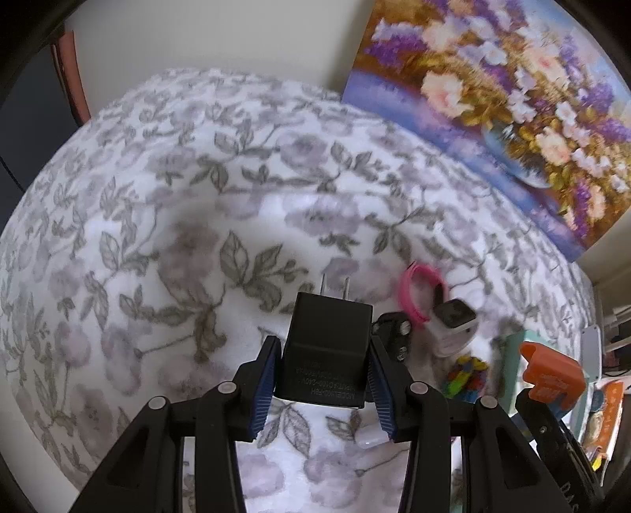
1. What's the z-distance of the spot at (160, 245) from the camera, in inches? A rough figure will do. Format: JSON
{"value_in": 8}
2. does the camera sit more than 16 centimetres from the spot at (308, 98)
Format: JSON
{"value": true}
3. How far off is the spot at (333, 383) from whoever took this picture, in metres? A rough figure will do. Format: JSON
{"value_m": 0.10}
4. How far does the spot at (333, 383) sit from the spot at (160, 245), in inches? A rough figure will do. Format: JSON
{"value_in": 8}
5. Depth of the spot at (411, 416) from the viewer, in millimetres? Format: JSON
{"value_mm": 65}
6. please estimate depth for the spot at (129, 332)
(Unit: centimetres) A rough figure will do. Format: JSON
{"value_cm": 16}
